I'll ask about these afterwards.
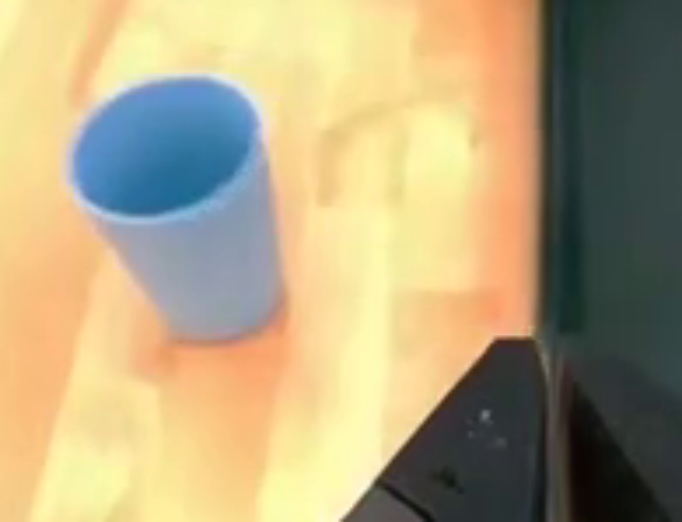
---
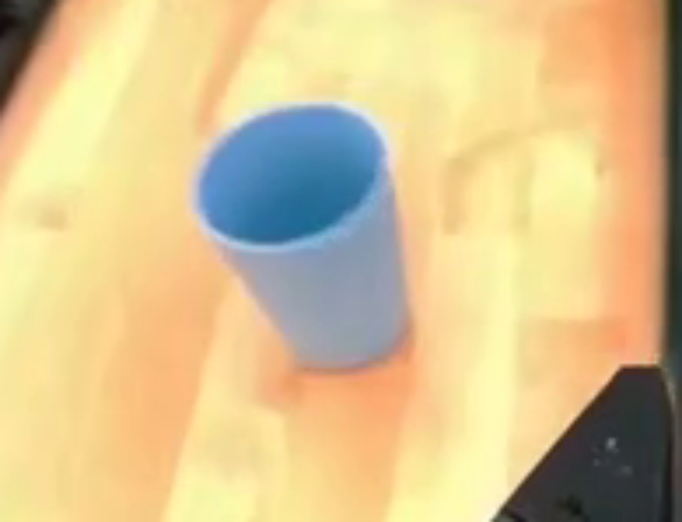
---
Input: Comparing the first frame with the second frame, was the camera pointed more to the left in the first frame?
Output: no
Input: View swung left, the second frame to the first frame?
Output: no
